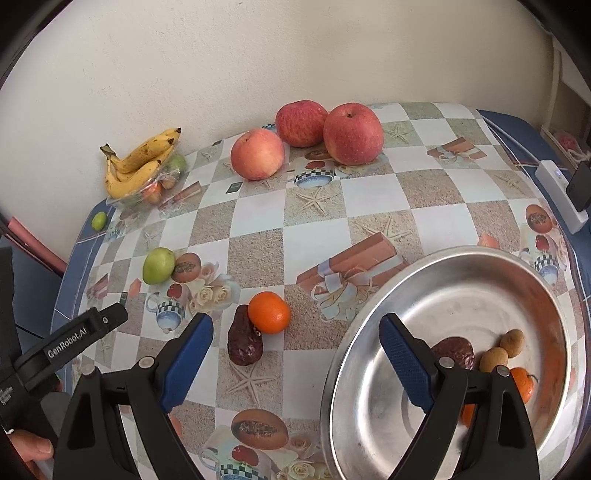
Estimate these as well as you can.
Which is nearer in depth, the tangerine at pixel (269, 312) or the spot at (113, 177)?
The tangerine at pixel (269, 312)
Which one is more in the foreground, the spot at (392, 387) or the spot at (173, 170)?
The spot at (392, 387)
For this image, is the steel bowl at pixel (369, 340) less than 0.23 metres away from the camera? (Y/N)
Y
